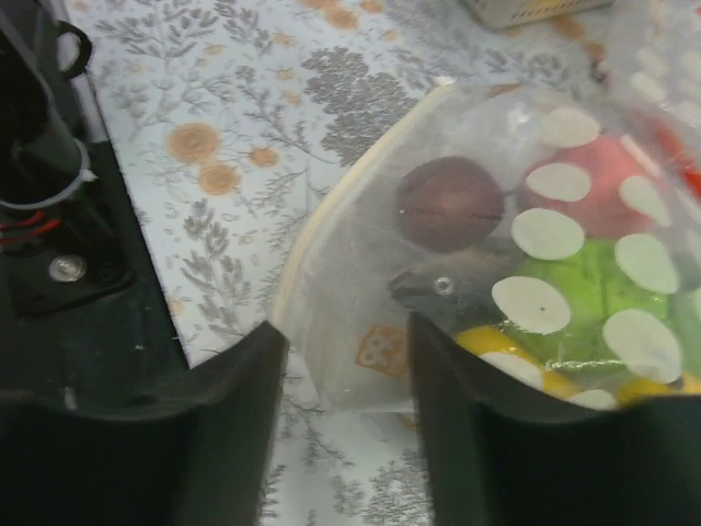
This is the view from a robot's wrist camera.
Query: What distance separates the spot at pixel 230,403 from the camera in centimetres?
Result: The estimated depth of the spot at pixel 230,403 from the camera is 8.1cm.
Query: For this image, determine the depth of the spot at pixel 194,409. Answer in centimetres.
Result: The spot at pixel 194,409 is at a depth of 6.8cm.
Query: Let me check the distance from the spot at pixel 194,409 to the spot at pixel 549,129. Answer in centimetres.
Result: The vector from the spot at pixel 194,409 to the spot at pixel 549,129 has a length of 23.1cm.
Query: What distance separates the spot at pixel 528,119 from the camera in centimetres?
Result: The camera sees the spot at pixel 528,119 at a depth of 23.7cm.
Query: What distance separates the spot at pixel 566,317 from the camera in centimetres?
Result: The spot at pixel 566,317 appears at a camera distance of 15.9cm.
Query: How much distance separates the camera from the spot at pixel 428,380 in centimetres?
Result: The distance from the camera to the spot at pixel 428,380 is 11.2cm.
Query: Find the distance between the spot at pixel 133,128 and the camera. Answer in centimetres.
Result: The spot at pixel 133,128 lies at roughly 33.2cm from the camera.
